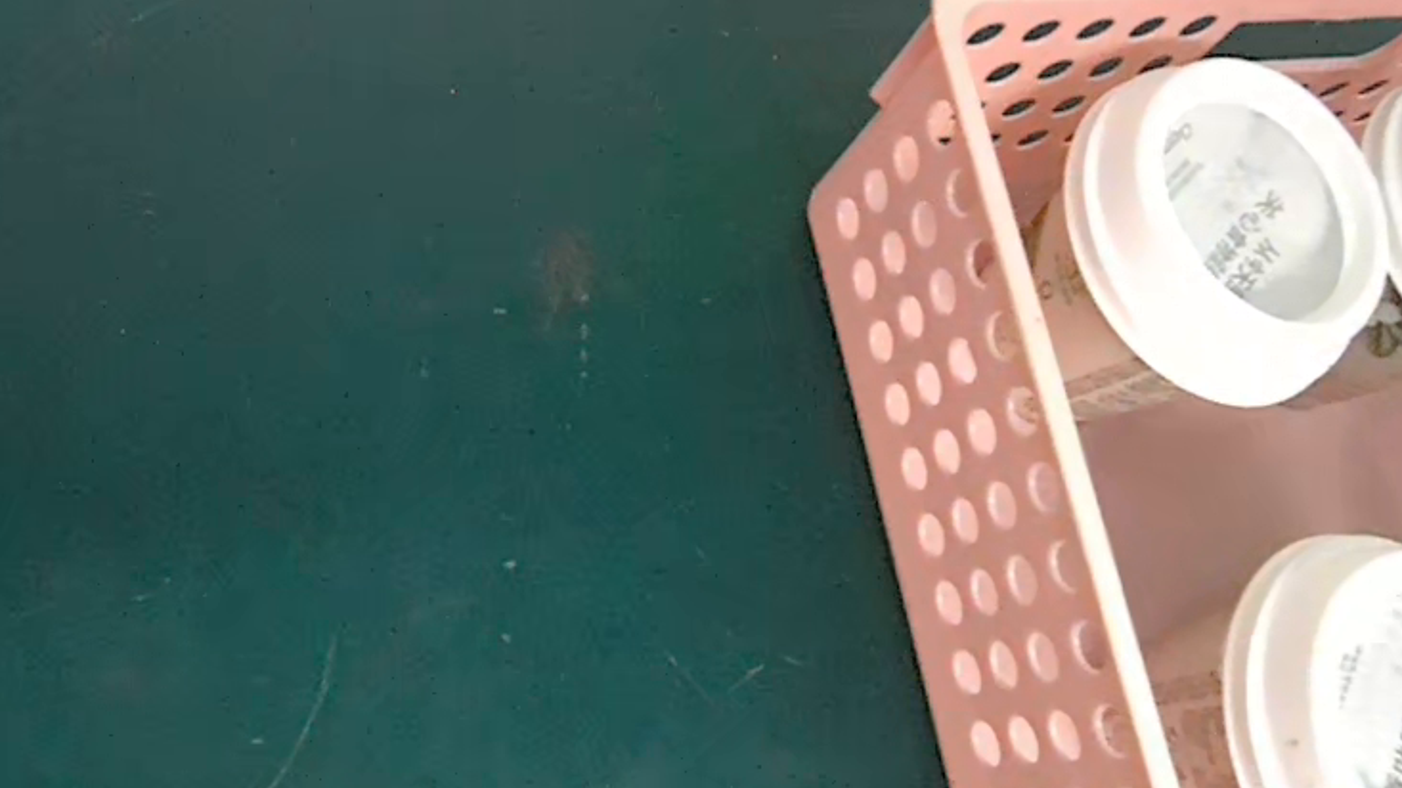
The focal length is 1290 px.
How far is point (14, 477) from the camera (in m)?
0.257
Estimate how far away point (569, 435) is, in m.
0.295
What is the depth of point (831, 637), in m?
0.301
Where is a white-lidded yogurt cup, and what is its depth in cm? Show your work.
Position in the image: (1215, 224)
Opposite edges: (1195, 60), (1219, 402)
Size in pixels = √((1219 − 1195)² + (402 − 60)²) = 343 px
True size ≈ 6.8 cm
Depth = focal length × true size / size in pixels = 1290 × 6.8 / 343 = 25.6 cm
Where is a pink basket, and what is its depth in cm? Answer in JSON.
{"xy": [1062, 542], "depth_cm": 24.5}
